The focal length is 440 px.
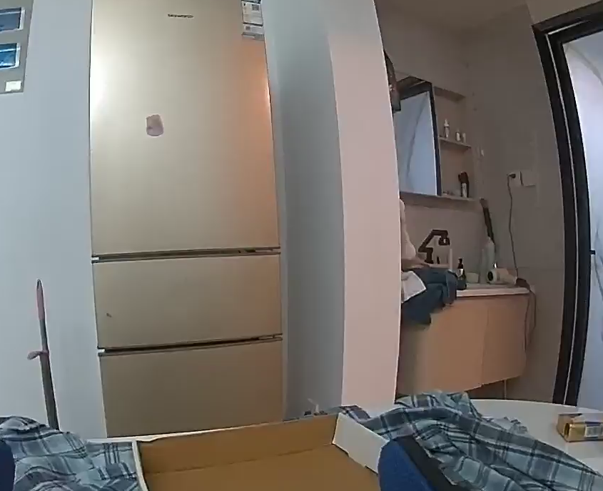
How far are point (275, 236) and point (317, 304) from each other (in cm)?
45.0

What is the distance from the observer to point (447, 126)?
2.227m

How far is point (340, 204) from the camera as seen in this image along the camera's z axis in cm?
148.3

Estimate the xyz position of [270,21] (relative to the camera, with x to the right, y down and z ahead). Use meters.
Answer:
(-0.088, -1.054, 1.880)

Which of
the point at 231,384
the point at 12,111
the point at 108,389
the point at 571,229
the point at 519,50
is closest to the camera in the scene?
the point at 108,389

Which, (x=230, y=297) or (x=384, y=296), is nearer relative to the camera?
(x=230, y=297)

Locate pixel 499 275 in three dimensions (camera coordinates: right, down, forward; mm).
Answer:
(1009, 114, 2060)

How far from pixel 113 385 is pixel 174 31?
40.90 inches

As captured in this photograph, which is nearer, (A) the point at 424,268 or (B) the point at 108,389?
(B) the point at 108,389

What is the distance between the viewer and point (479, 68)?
2322 mm

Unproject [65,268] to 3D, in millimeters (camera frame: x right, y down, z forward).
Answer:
(-872, 68, 1464)

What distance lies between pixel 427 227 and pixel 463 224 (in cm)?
27.8

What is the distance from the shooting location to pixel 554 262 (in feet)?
6.345

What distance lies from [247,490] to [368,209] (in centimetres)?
121.7

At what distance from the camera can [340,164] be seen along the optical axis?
1.469 metres

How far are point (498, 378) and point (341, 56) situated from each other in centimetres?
149.3

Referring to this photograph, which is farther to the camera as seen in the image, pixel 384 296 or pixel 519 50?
pixel 519 50

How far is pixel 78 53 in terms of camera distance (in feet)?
4.930

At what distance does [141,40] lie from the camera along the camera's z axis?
111.7 centimetres

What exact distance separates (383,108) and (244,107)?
56.8 centimetres

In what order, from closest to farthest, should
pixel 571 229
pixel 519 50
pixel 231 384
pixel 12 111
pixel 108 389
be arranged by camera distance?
1. pixel 108 389
2. pixel 231 384
3. pixel 12 111
4. pixel 571 229
5. pixel 519 50

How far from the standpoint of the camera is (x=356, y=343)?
147.3 cm

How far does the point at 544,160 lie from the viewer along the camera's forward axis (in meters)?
1.989
